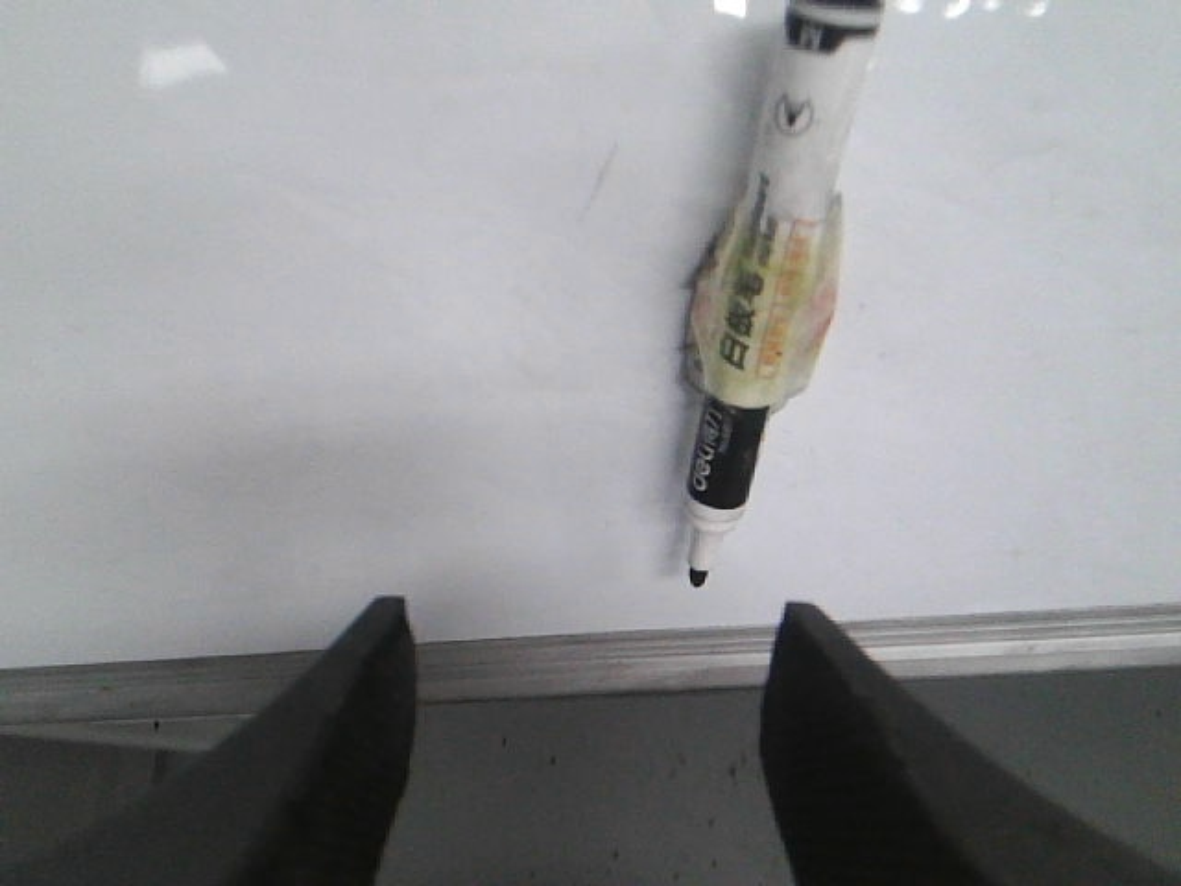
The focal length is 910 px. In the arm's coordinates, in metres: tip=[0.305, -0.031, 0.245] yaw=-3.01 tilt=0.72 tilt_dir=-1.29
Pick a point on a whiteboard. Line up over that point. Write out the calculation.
Whiteboard: pixel (345, 263)
Going straight down, the gripper lands at: (638, 710)
Offset right in the picture ≈ -0.060 m
Offset up in the picture ≈ 0.087 m
Picture right, in the arm's axes = (cos(yaw), sin(yaw)) = (cos(-3.01), sin(-3.01)) = (-0.991, -0.131)
Picture up, in the arm's axes = (-sin(yaw), cos(yaw)) = (0.131, -0.991)
Move = offset right · picture right + offset up · picture up = -0.060 · (-0.991, -0.131) + 0.087 · (0.131, -0.991) = (0.071, -0.078) m
New position = tip + move = (0.305, -0.031) + (0.071, -0.078) = (0.376, -0.109) m
Length of the move = √(0.071² + (-0.078)²) = 0.105 m
Lined up to begin with (within 0.02 m)? 0.105 ≥ 0.02, so no
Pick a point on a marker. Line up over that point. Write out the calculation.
Marker: pixel (764, 299)
Going straight down, the gripper lands at: (638, 710)
Offset right in the picture ≈ 0.028 m
Offset up in the picture ≈ 0.069 m
Picture right, in the arm's axes = (cos(yaw), sin(yaw)) = (cos(-3.01), sin(-3.01)) = (-0.991, -0.131)
Picture up, in the arm's axes = (-sin(yaw), cos(yaw)) = (0.131, -0.991)
Move = offset right · picture right + offset up · picture up = 0.028 · (-0.991, -0.131) + 0.069 · (0.131, -0.991) = (-0.019, -0.072) m
New position = tip + move = (0.305, -0.031) + (-0.019, -0.072) = (0.286, -0.103) m
Length of the move = √((-0.019)² + (-0.072)²) = 0.074 m
Lined up to begin with (within 0.02 m)? 0.074 ≥ 0.02, so no
